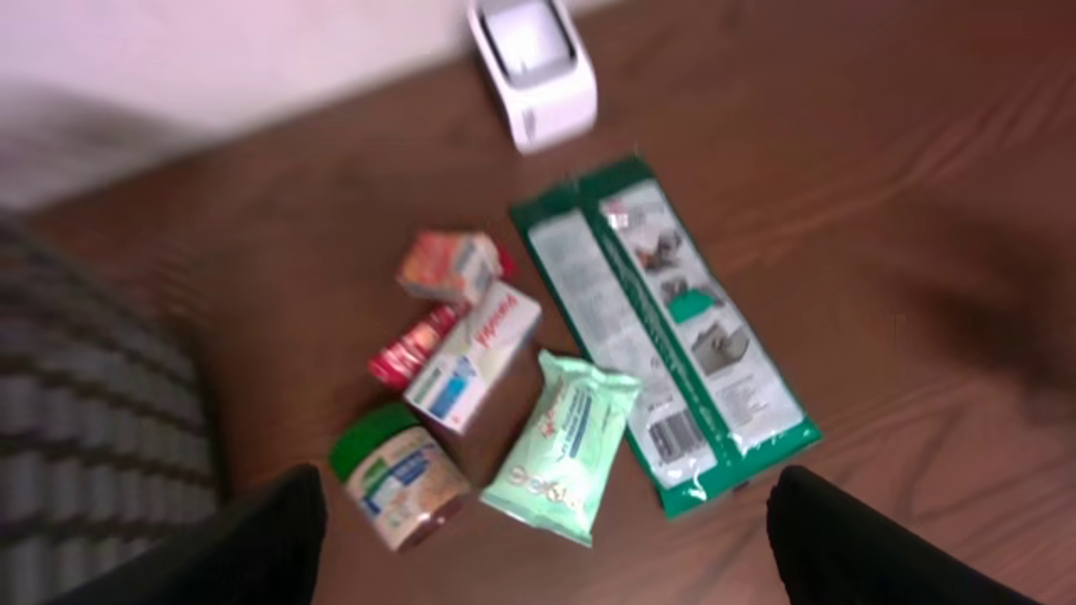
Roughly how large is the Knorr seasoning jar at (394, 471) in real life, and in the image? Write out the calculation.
True span ~ 9.1 cm
Edges: (356, 422), (438, 527)
Span in the image = sqrt((438 - 356)**2 + (527 - 422)**2) = 133 px
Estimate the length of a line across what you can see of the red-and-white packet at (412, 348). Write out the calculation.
True span ~ 8.5 cm
Edges: (381, 380), (455, 307)
Span in the image = sqrt((455 - 381)**2 + (380 - 307)**2) = 104 px
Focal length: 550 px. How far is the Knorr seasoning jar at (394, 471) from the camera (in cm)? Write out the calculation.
Distance = focal length * true span / span in the image = 550 * 9.1 / 133 = 37.6 cm
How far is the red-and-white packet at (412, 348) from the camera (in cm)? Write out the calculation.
Distance = focal length * true span / span in the image = 550 * 8.5 / 104 = 45.0 cm
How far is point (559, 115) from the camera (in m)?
0.514
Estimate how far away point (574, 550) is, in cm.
40.5
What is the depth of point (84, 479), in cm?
25.6
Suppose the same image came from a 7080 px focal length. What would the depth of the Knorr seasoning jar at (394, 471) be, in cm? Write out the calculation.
Distance = focal length * true span / span in the image = 7080 * 9.1 / 133 = 484.4 cm
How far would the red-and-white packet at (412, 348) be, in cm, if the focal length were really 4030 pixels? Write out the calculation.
Distance = focal length * true span / span in the image = 4030 * 8.5 / 104 = 329.4 cm
